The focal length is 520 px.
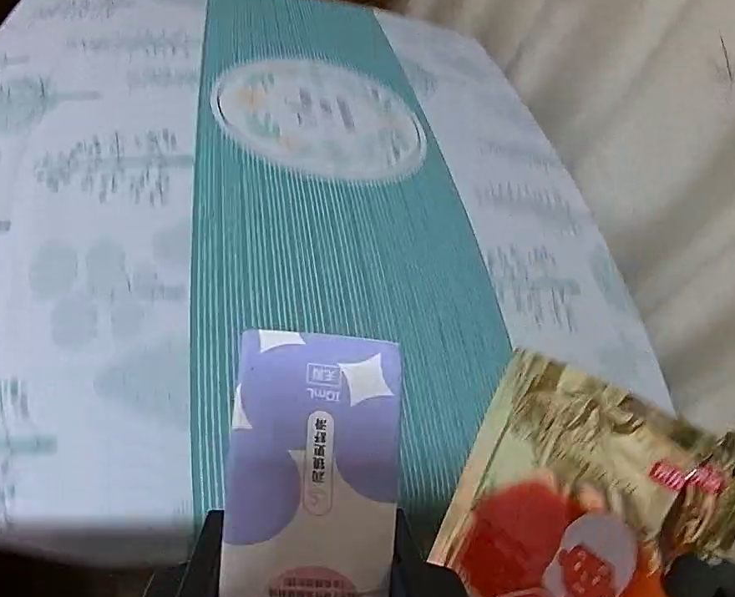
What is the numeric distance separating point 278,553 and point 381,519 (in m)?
0.021

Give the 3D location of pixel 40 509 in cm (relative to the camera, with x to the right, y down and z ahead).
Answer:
(-16.3, 10.1, 20.5)

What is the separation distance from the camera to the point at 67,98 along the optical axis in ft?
1.249

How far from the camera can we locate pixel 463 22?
784 mm

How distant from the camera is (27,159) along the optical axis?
0.329 m

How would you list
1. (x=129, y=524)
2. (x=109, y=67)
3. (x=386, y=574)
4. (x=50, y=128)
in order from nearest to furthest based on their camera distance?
(x=386, y=574) < (x=129, y=524) < (x=50, y=128) < (x=109, y=67)

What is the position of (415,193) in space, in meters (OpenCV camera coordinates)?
(0.042, -0.091, 0.437)

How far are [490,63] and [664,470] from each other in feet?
2.254

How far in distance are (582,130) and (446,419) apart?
45.9 cm

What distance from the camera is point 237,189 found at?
371 millimetres

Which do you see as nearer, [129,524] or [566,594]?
[566,594]

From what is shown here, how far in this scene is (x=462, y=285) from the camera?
0.392 meters

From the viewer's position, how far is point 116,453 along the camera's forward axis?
0.775 feet

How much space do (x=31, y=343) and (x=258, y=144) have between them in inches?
9.52

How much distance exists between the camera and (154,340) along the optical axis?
0.921ft

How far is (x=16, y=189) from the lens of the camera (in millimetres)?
310

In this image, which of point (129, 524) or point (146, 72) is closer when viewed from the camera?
point (129, 524)

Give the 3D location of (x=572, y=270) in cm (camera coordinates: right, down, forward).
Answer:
(19.3, -3.3, 46.1)

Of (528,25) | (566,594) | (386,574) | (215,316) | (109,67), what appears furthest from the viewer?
(528,25)

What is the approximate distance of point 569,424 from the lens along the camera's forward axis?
0.163 m

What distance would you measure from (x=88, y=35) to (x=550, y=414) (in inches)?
22.21

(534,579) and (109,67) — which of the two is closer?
(534,579)

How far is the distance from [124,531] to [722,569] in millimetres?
267
